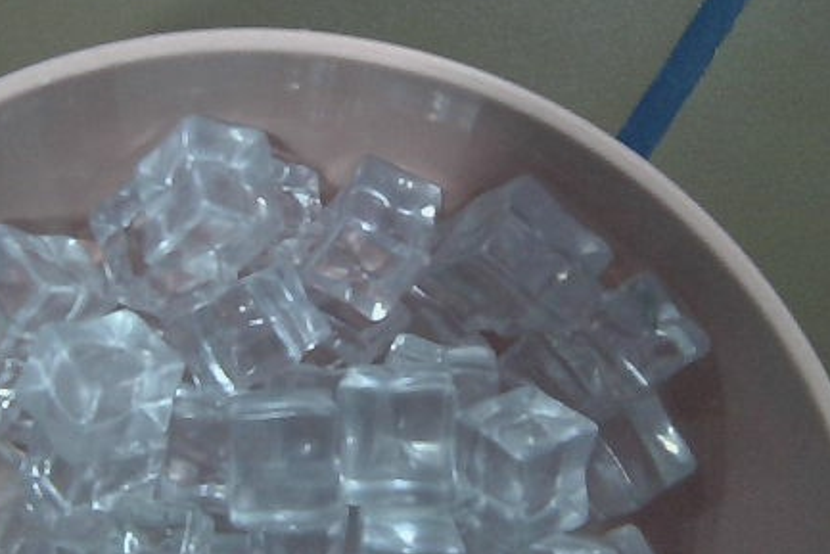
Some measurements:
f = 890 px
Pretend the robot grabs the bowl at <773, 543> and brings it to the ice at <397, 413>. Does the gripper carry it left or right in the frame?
Left.
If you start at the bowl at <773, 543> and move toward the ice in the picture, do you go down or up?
Up.
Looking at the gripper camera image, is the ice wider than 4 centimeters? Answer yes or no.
No.
